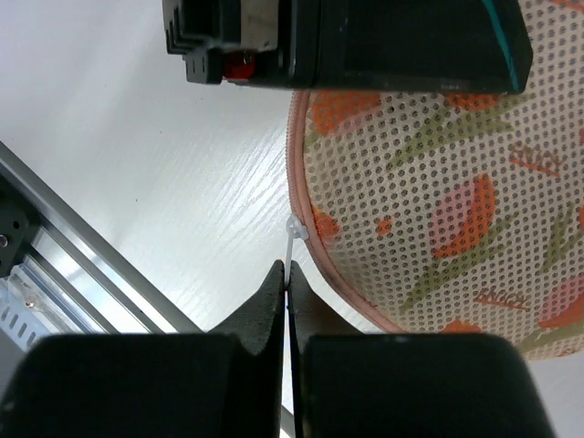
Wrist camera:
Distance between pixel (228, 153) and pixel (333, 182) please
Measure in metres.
0.116 m.
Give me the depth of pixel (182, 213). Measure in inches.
9.4 in.
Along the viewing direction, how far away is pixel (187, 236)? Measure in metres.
0.240 m.
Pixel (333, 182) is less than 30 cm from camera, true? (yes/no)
Yes.
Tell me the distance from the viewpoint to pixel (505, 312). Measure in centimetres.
14.1 cm.
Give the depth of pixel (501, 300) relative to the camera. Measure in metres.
0.139 m.
